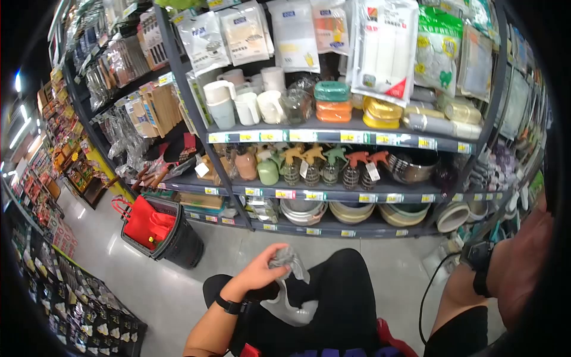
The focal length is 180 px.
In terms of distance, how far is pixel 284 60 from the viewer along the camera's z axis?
0.59m

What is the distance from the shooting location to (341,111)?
57.5 centimetres

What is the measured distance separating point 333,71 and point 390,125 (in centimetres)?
35.2

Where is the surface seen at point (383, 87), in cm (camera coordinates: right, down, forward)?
(30.7, -24.9, 44.1)

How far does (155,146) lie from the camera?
1.26 m

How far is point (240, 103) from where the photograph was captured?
2.006 feet

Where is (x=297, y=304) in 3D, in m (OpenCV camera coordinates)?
(0.093, 0.747, 0.825)

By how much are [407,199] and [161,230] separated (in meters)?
1.45

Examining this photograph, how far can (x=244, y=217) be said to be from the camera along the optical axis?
116.3cm

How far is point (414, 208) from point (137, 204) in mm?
1762

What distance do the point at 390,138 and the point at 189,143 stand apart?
123.0cm

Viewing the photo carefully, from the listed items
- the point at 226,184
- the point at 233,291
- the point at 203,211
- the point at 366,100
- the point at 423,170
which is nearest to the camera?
the point at 233,291

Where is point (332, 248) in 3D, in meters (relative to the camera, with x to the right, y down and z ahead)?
(0.323, 0.482, 1.035)

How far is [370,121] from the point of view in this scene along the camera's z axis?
55.3cm

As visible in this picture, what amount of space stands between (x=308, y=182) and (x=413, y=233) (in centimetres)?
88.1

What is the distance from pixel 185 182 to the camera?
1.05 meters

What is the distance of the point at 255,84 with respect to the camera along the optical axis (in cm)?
73.4

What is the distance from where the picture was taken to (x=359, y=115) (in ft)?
2.00

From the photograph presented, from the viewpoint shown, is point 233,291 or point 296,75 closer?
point 233,291

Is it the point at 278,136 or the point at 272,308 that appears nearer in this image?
the point at 278,136

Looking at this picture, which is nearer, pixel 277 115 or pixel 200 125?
pixel 277 115

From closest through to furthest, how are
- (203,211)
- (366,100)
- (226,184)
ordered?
(366,100) → (226,184) → (203,211)

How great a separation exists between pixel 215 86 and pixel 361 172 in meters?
0.69
